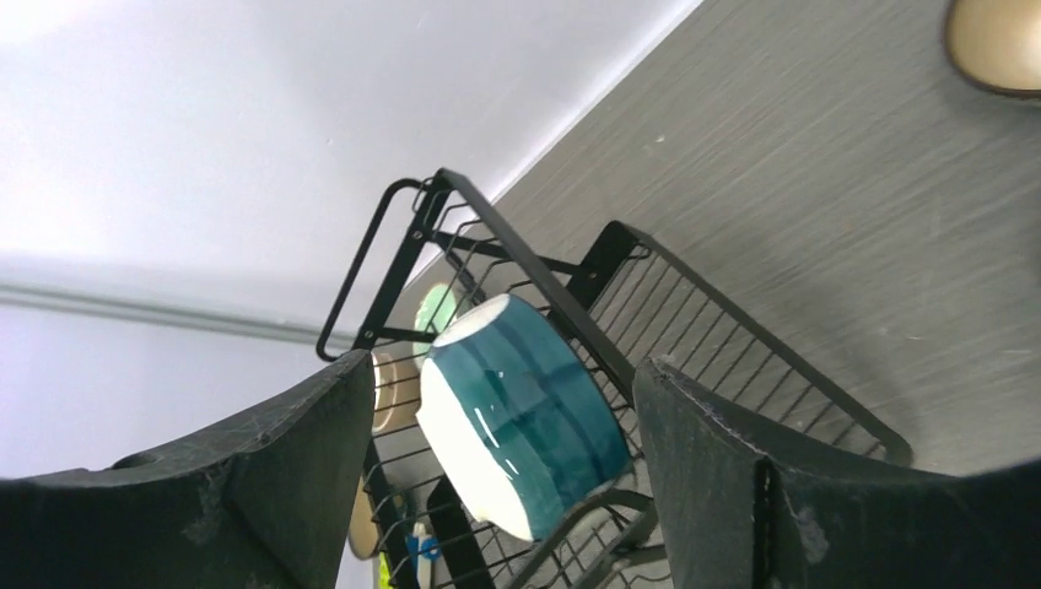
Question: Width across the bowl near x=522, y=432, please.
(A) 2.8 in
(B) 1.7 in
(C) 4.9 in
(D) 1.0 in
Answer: (A)

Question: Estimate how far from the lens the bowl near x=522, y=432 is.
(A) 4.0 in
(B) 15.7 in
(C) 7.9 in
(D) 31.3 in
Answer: (C)

